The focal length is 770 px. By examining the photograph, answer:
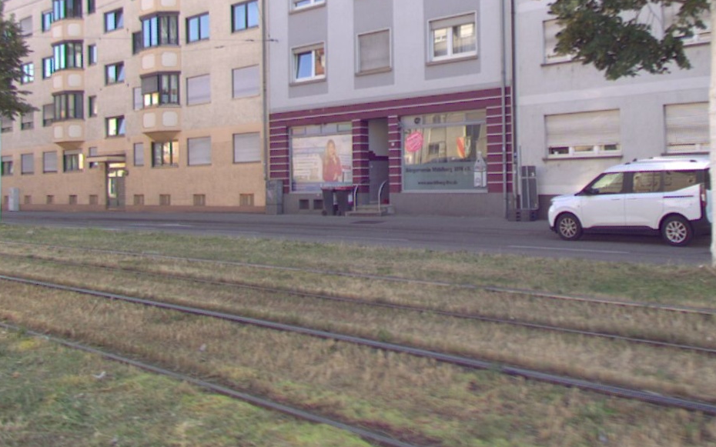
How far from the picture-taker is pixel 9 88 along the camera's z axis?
26587 millimetres

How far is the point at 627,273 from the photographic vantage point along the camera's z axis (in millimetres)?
10344

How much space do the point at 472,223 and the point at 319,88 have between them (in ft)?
31.0

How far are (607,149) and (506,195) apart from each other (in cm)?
353

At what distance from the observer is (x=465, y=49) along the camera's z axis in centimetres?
2493

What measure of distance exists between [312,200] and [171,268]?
57.1ft

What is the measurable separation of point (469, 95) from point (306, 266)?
45.0 feet

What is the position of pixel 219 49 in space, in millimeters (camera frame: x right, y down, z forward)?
(-5627, -6890, 31313)

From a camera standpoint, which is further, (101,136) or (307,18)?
(101,136)

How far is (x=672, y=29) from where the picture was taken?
394 inches

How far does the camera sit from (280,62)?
31.1 m

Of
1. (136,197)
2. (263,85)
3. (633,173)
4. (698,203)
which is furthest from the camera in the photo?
(136,197)

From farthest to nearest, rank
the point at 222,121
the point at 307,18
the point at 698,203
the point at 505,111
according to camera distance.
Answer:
the point at 222,121
the point at 307,18
the point at 505,111
the point at 698,203

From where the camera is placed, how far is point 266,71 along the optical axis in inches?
1248

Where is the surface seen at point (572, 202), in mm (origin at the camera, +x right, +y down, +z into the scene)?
(5072, -472, 17835)

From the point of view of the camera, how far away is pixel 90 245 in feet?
59.5

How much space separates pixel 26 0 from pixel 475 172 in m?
36.2

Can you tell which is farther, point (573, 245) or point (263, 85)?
point (263, 85)

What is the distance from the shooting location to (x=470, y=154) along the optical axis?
2467cm

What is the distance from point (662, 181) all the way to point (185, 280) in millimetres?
10555

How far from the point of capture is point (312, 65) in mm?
29857

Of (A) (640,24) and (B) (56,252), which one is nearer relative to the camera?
(A) (640,24)

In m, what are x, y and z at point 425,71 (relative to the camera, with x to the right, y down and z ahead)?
(2.29, -5.00, 25.54)
